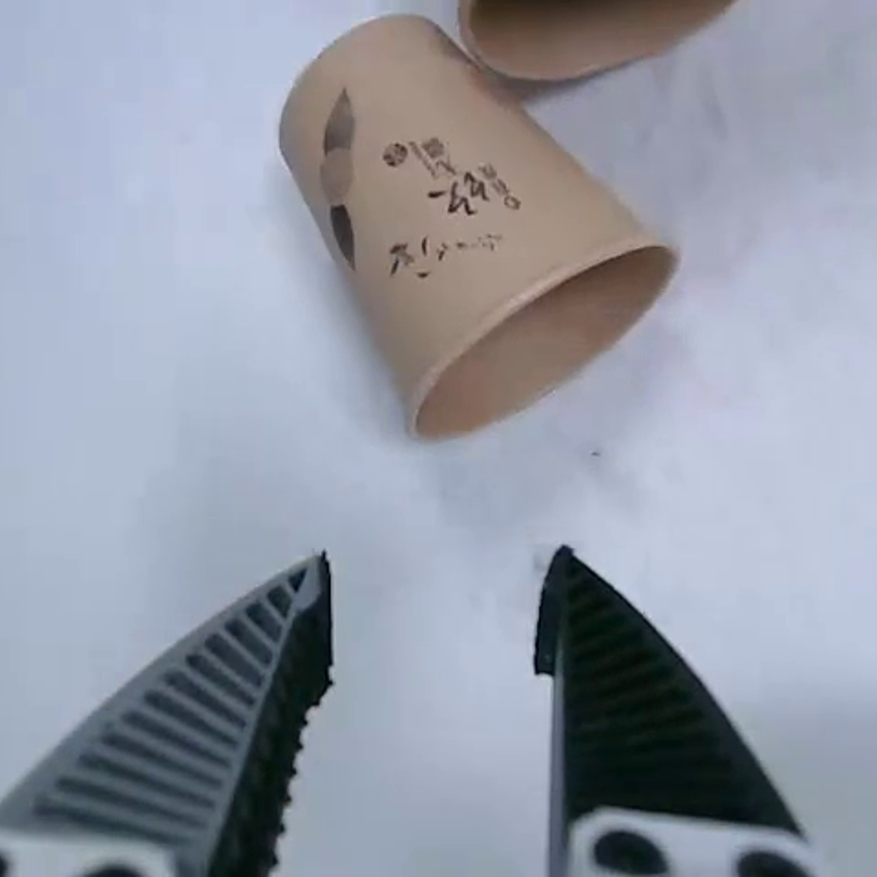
Could you tell me the width of the tipped paper cup?
Options: 10 mm | 18 mm | 33 mm | 59 mm
Answer:
59 mm
What's the span of the tipped paper cup along its longest direction?
Options: 160 mm | 103 mm | 388 mm | 249 mm
Answer:
103 mm
Give me the range from the camera to the worktop.
Options: 344 mm | 513 mm
Answer:
344 mm
The tipped paper cup at pixel column 472, row 231 to the worktop at pixel column 15, row 366, how far?
Options: 115 mm | 244 mm
Answer:
244 mm
